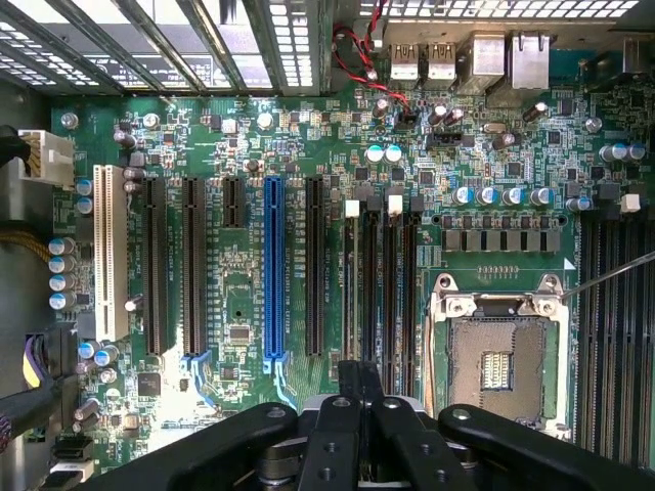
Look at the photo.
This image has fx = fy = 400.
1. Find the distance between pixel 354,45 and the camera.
180 mm
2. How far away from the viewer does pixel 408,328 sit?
208 mm
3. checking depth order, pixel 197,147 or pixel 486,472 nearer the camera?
pixel 486,472
